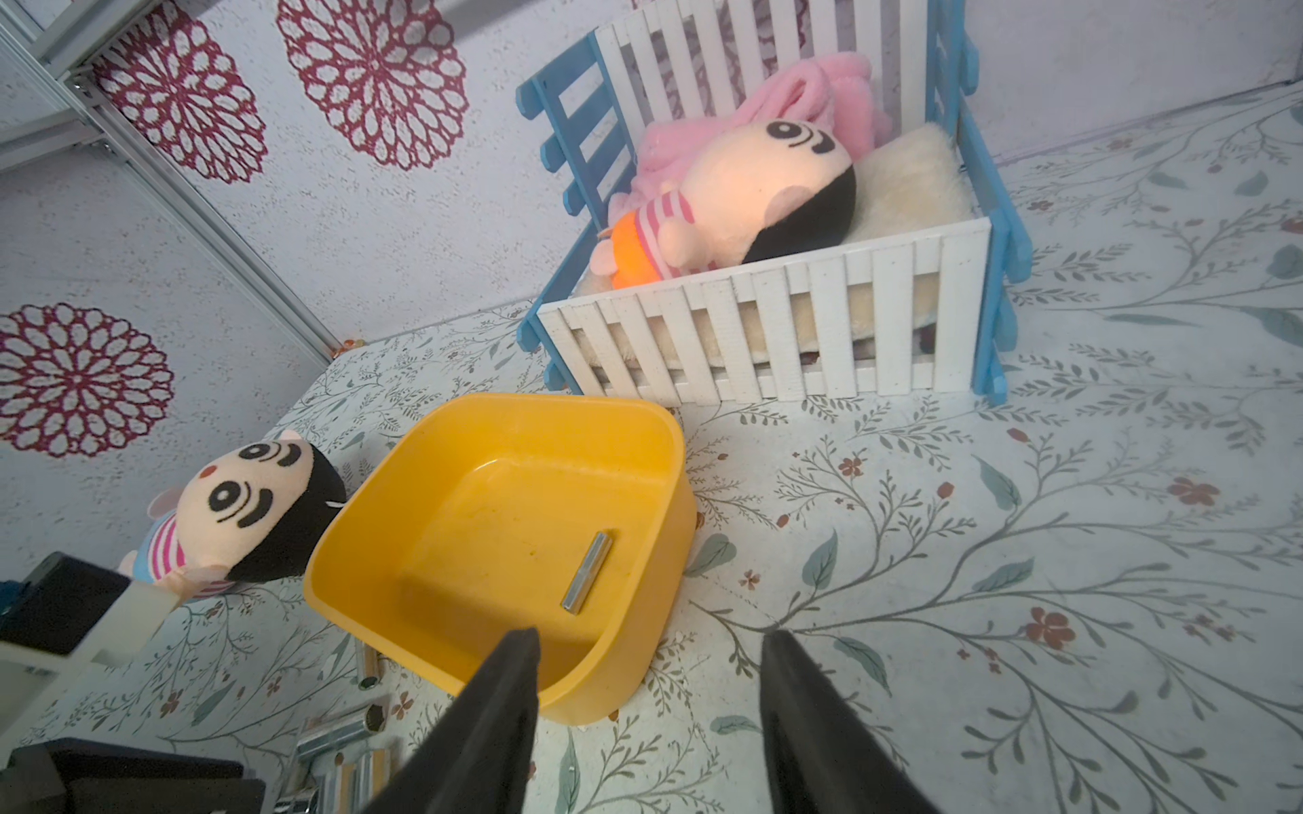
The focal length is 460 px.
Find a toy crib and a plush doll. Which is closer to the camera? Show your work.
Toy crib: at (974, 256), depth ≈ 22.2 cm
Plush doll: at (241, 527), depth ≈ 34.7 cm
Compare the depths: 22.2 < 34.7
Answer: toy crib
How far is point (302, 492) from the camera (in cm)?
38.3
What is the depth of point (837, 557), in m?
0.24
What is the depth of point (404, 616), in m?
0.32
